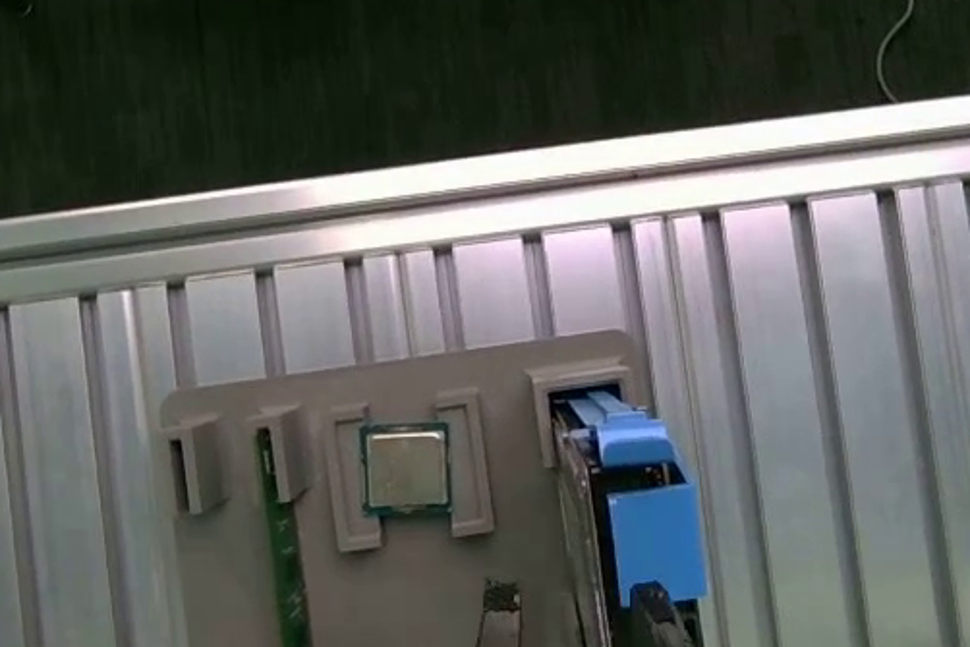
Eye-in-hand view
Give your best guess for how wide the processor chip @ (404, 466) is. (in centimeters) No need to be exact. Approx. 3 cm
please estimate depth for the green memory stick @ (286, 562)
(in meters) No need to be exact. Approx. 0.30 m
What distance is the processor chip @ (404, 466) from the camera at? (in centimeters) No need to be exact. Approx. 31 cm
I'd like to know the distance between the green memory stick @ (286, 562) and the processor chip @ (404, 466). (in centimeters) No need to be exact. Approx. 6 cm
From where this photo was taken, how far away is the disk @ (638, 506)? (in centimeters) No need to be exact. Approx. 17 cm
